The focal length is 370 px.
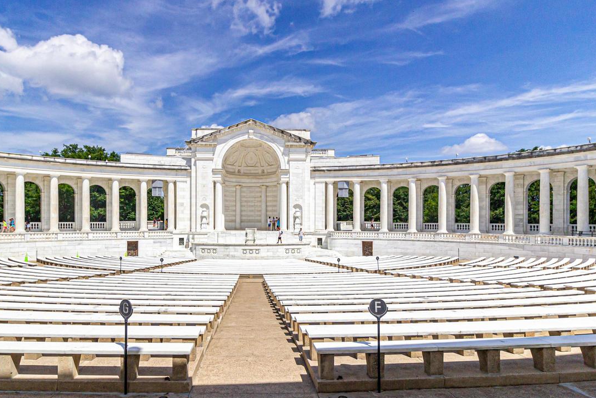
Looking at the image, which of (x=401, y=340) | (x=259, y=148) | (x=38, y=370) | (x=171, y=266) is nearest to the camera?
(x=38, y=370)

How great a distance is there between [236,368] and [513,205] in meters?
46.1

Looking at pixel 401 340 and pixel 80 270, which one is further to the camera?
pixel 80 270

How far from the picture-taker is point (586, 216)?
1579 inches

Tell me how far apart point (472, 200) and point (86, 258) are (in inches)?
1745

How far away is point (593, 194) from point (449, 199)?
3129cm

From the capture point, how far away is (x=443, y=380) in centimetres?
739

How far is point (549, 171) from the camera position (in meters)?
45.8

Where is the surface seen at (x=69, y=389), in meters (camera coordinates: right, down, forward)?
(-4.37, 3.65, 6.46)

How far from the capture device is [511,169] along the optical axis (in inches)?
1772

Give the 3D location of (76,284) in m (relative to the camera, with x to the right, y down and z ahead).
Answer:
(-10.06, 3.85, 15.55)

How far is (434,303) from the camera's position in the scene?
12265mm

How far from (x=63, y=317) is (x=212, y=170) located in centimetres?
4397

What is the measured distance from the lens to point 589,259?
30.5 m

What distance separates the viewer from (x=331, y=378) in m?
7.15

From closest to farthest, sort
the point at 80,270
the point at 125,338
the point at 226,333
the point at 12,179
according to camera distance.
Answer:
the point at 125,338 < the point at 226,333 < the point at 80,270 < the point at 12,179

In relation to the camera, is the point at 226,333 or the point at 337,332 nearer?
the point at 337,332

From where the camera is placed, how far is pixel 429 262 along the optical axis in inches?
1239

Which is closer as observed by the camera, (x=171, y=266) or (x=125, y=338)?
(x=125, y=338)

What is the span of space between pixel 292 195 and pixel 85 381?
4662 cm

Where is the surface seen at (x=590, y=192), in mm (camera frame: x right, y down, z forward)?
(49701, -888, 69735)

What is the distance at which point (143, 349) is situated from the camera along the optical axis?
647cm

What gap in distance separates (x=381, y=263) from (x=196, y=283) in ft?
66.1
